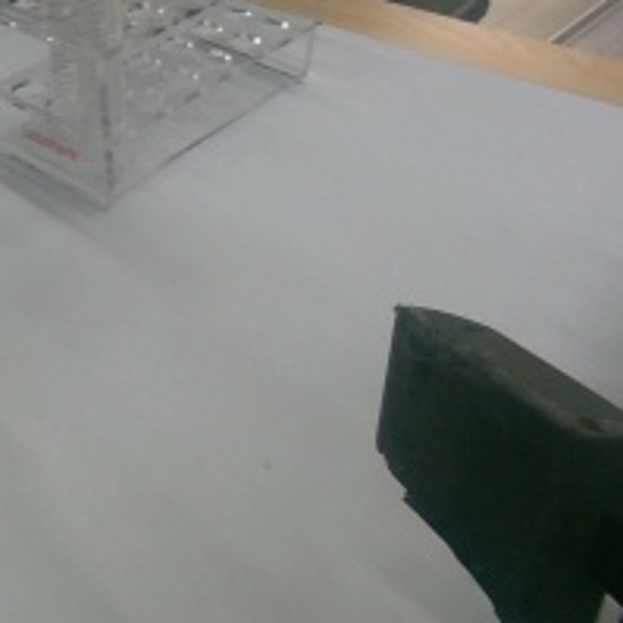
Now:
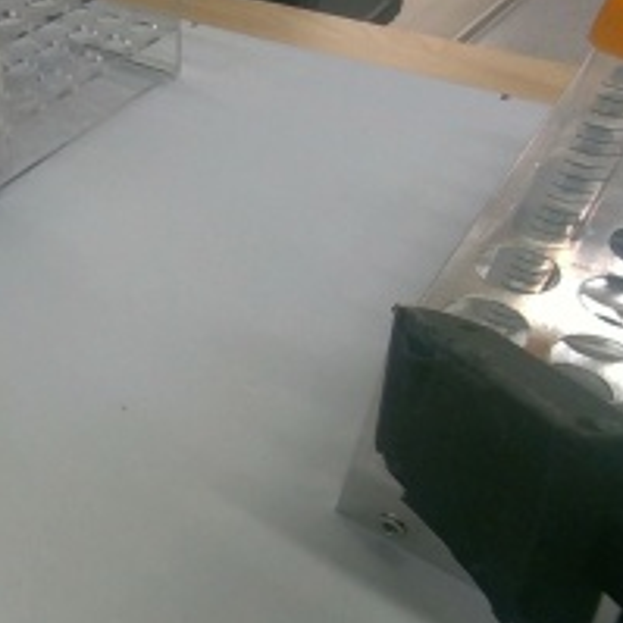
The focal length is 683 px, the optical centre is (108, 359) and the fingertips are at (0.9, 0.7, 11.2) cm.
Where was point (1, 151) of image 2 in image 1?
[122, 156]
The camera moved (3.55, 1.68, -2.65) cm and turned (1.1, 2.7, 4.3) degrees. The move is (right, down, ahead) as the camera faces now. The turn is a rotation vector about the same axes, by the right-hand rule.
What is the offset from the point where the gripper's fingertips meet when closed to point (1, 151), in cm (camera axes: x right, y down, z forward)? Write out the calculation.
In image 1: (122, 156)
Lens distortion: small
Corrected for the turn = (122, 156) rotated by (-1.1, -2.7, -4.3) degrees = (75, 171)
Shift in x = 75 − 1 = 74 px
Pixels from centre = 75 − 108 = -33 px
Depth = (focal length × move right − pixels from centre × move ahead) / shift = (683 × 3.55 − (-33) × (-2.65)) / 74 = (2424.65 − 87.45) / 74 = 2337.2 / 74 = 31.6 cm
Right of the camera = (x − centre x) × depth / focal length = (1 − 108) × 31.6 / 683 = -5.0 cm
Down from the camera = (y − centre y) × depth / focal length = (151 − 359) × 31.6 / 683 = -9.6 cm
Offset = (right, down, depth) − fingertips = (-5.0, -9.6, 31.6) − (0.9, 0.7, 11.2) = (-5.9, -10.3, 20.4) cm
Between the fingers? no
